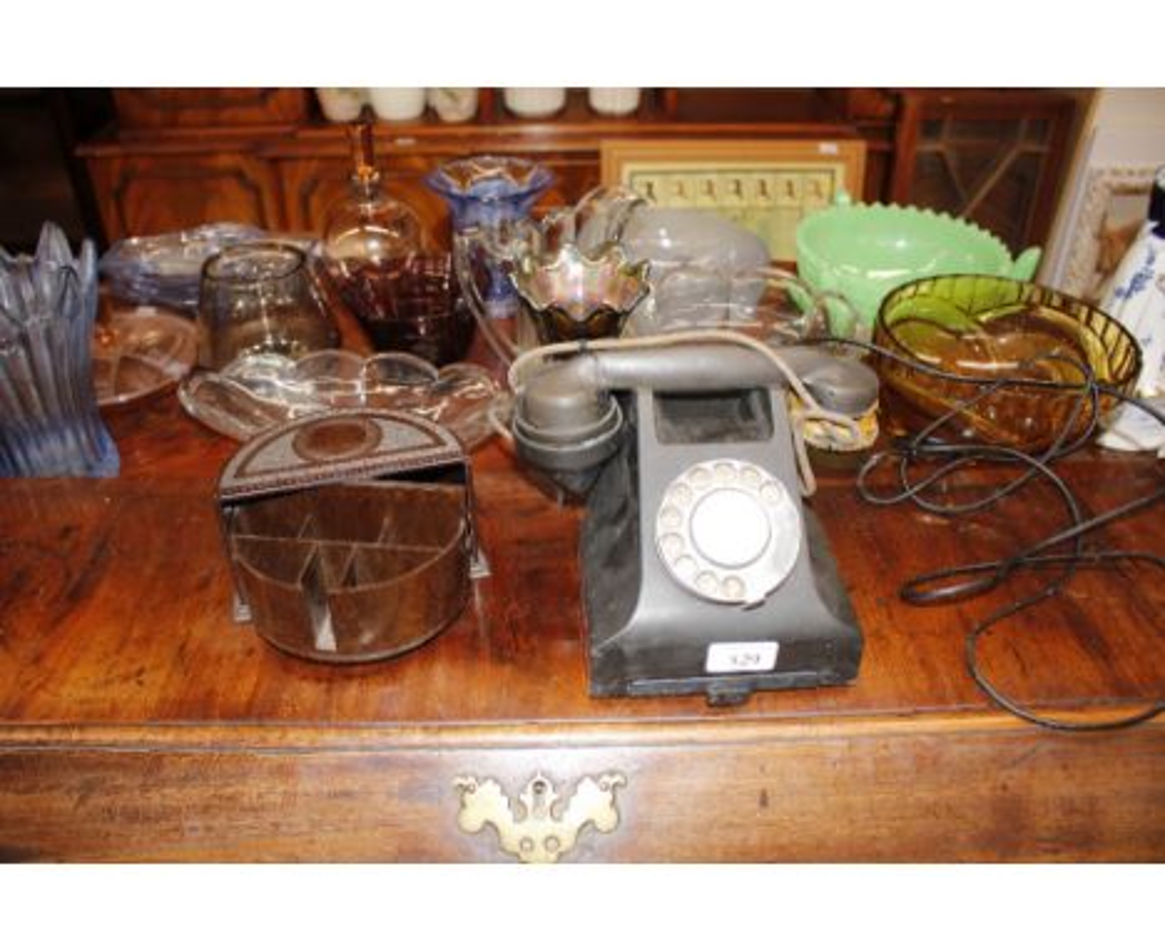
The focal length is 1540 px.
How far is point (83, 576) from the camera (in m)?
1.064
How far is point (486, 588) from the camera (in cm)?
105.3
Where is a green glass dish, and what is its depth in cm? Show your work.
Position in the image: (894, 252)
Opposite edges: (797, 255), (1039, 250)
Span in pixels = sqrt((1039 - 797)**2 + (255 - 250)**2) = 242 px
Actual span ~ 20.9 cm
Distance from the camera = focal length * actual span / span in pixels = 1540 * 20.9 / 242 = 133.0 cm
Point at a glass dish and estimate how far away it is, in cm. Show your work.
Position in the image: (342, 389)
Opposite edges: (180, 392), (504, 394)
Span in pixels = sqrt((504 - 180)**2 + (394 - 392)**2) = 324 px
Actual span ~ 25.5 cm
Distance from the camera = focal length * actual span / span in pixels = 1540 * 25.5 / 324 = 121.2 cm
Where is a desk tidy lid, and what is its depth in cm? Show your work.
Position in the image: (337, 451)
Opposite edges: (222, 471), (454, 436)
Span in pixels = sqrt((454 - 222)**2 + (471 - 436)**2) = 235 px
Actual span ~ 15.2 cm
Distance from the camera = focal length * actual span / span in pixels = 1540 * 15.2 / 235 = 99.6 cm
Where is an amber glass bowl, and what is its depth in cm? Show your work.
Position in the image: (999, 352)
Opposite edges: (874, 342), (1138, 372)
Span in pixels = sqrt((1138 - 874)**2 + (372 - 342)**2) = 266 px
Actual span ~ 20.1 cm
Distance from the camera = focal length * actual span / span in pixels = 1540 * 20.1 / 266 = 116.4 cm
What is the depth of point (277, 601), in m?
0.957
